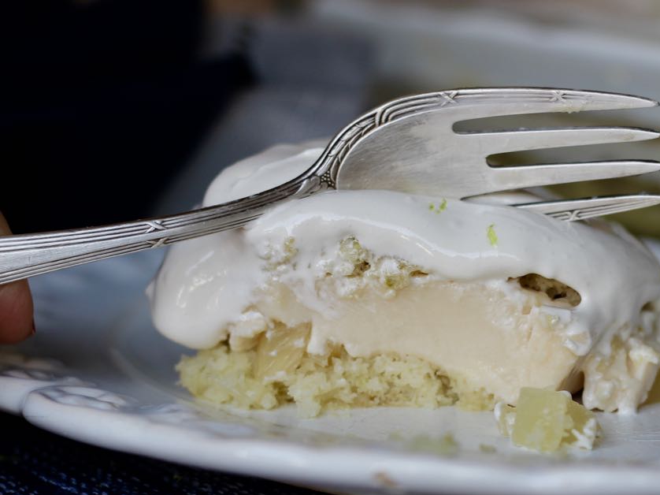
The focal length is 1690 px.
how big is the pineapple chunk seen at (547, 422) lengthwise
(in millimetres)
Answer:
It measures roughly 19 mm.
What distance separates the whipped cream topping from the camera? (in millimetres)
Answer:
About 311 mm from the camera.
